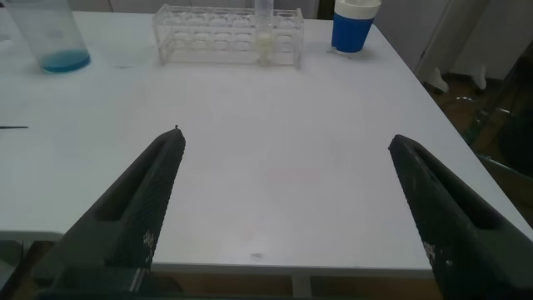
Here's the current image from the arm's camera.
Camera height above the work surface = 22.5 centimetres
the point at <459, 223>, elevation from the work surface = 15.8 centimetres
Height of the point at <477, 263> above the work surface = 15.8 centimetres
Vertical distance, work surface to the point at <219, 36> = 3.4 centimetres
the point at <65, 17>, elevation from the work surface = 7.7 centimetres
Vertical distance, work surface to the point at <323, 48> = 0.0 centimetres
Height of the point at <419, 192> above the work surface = 14.7 centimetres
